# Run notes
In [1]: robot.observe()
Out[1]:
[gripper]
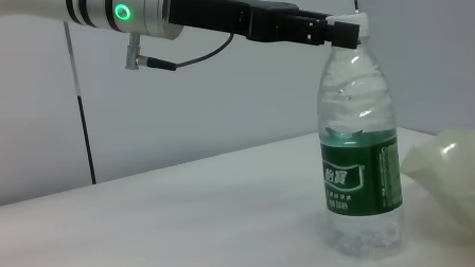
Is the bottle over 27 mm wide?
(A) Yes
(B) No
(A)
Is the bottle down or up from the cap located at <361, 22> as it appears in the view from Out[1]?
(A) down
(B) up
(A)
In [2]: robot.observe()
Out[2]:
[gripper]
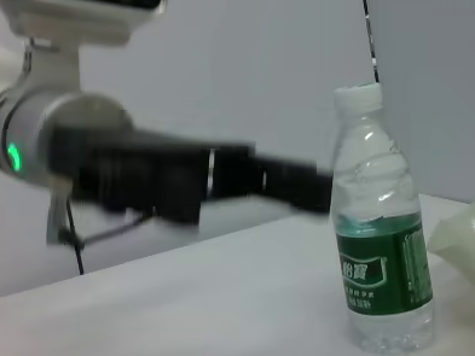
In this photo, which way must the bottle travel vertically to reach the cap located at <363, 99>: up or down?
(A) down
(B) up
(B)
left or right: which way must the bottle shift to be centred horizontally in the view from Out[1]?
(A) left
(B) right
(A)
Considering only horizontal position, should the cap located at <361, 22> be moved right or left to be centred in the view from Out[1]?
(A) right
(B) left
(B)
